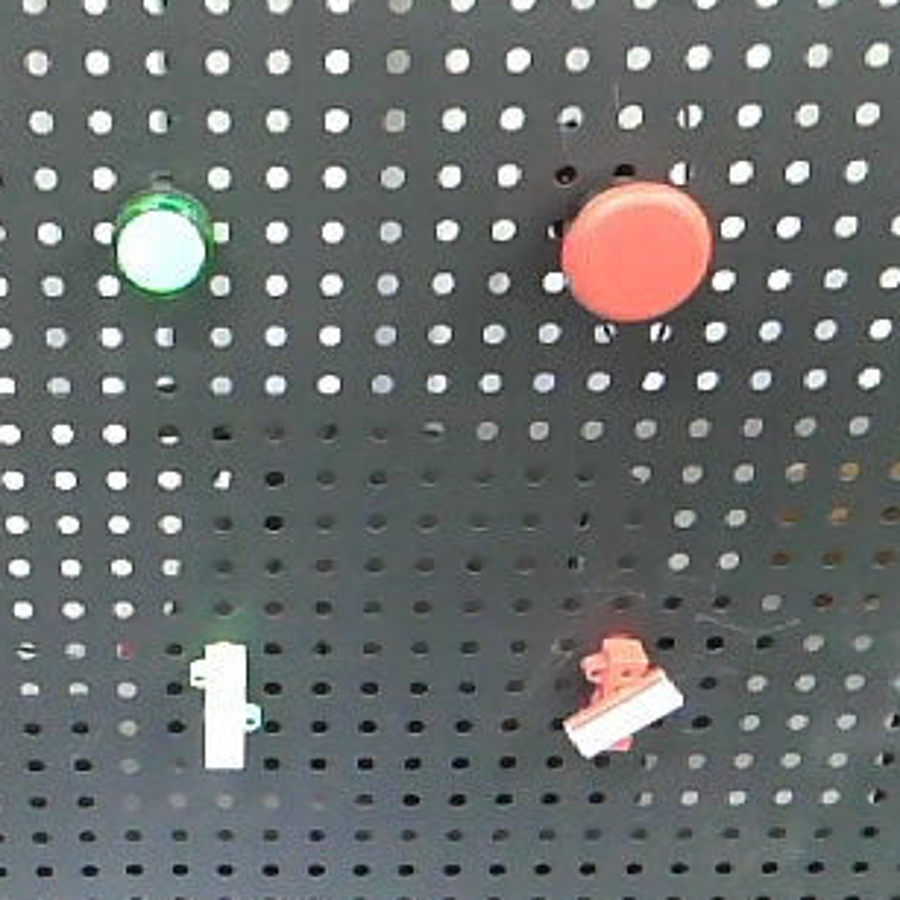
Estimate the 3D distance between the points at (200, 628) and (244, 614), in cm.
1.5
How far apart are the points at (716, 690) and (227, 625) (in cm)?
16.4
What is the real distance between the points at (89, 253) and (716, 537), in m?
0.213
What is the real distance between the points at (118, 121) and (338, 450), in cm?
11.7
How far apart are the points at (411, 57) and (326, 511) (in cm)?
13.9
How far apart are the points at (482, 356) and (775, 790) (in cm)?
19.9
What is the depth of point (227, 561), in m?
0.448
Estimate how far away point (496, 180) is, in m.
0.395
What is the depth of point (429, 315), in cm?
41.1
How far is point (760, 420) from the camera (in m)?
0.431
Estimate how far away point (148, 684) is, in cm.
47.0
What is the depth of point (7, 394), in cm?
42.3
